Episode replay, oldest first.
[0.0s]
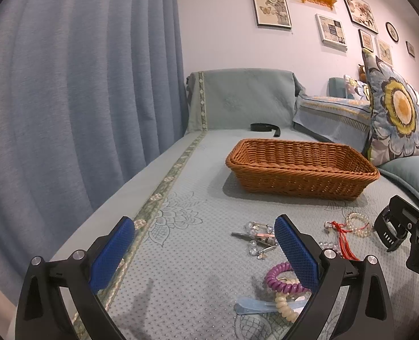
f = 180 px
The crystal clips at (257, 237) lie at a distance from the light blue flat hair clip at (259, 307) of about 92 millimetres.
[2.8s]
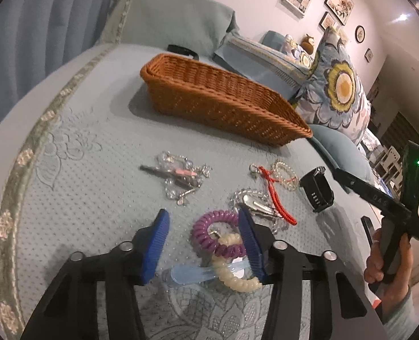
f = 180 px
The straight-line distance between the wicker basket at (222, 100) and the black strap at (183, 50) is 879 millimetres.
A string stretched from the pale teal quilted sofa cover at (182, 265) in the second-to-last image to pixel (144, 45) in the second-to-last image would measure 829 millimetres.
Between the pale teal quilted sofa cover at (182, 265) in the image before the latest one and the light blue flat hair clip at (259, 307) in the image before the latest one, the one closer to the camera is the light blue flat hair clip.
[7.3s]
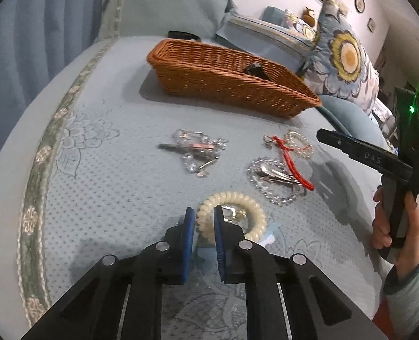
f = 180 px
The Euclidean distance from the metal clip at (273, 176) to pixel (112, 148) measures 175 millimetres.
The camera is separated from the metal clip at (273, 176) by 182 millimetres.
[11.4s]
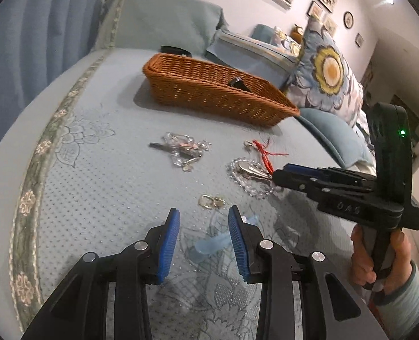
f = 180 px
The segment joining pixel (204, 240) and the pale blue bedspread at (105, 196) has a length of 95 millimetres.
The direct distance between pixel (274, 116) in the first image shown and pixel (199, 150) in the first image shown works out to 749 millimetres.
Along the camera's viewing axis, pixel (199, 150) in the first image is 631 millimetres out.
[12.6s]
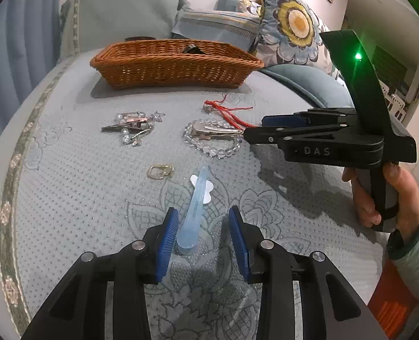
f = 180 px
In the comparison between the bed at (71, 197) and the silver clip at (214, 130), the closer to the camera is the bed.
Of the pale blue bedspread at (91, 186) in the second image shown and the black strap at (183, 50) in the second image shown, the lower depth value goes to the pale blue bedspread.
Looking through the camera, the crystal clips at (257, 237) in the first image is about 198 millimetres away.
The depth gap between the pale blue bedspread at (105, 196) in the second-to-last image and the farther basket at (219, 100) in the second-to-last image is 136 millimetres.
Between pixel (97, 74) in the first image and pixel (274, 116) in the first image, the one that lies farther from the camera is pixel (274, 116) in the first image.
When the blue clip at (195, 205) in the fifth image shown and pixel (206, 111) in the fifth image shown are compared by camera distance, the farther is pixel (206, 111) in the fifth image shown.
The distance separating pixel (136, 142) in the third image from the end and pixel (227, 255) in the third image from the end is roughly 149 millimetres.
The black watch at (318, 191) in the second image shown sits 213 millimetres from the camera.
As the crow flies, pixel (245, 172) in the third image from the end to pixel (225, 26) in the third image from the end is 1117 millimetres.
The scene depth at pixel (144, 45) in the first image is 597 millimetres.
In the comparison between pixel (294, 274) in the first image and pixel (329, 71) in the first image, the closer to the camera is pixel (294, 274) in the first image.
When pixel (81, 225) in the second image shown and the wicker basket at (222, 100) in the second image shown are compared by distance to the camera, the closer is pixel (81, 225) in the second image shown.
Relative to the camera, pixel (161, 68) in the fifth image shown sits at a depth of 223 millimetres.
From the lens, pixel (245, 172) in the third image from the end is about 182 millimetres away.
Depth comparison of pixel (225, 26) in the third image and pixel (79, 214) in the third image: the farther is pixel (225, 26) in the third image.
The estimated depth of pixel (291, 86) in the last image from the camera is 449 millimetres.
